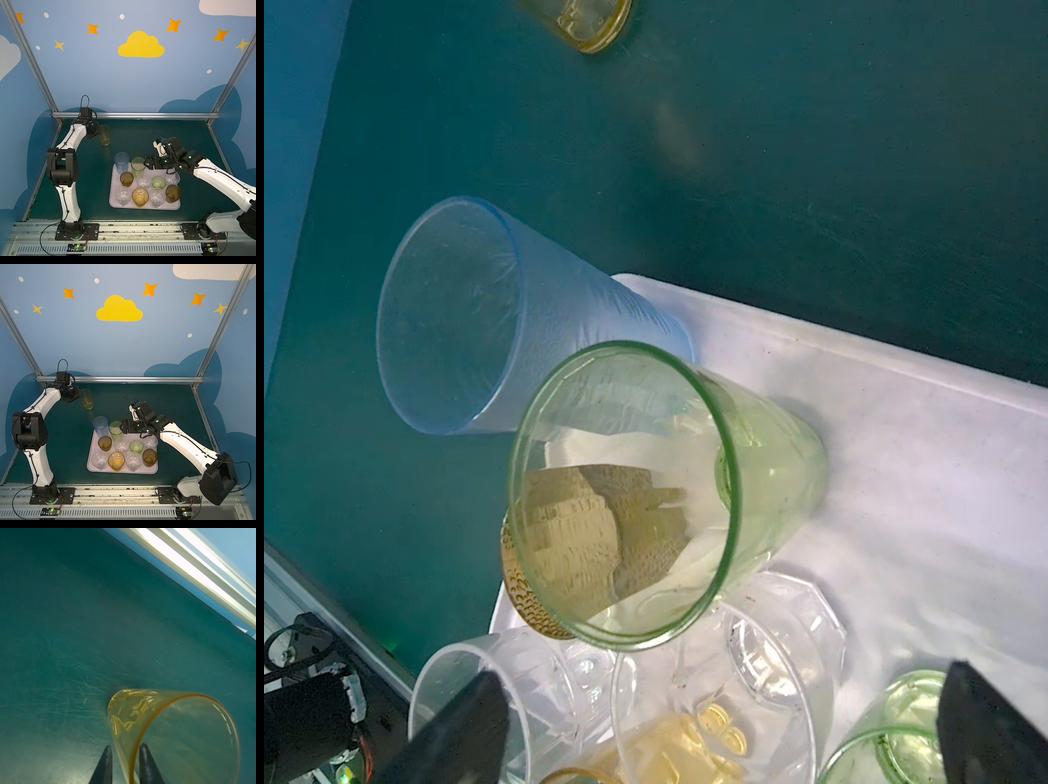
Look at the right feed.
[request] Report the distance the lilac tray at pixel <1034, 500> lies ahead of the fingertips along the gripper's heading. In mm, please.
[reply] 113 millimetres
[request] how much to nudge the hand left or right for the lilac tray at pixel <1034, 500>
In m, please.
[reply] 0.142 metres right
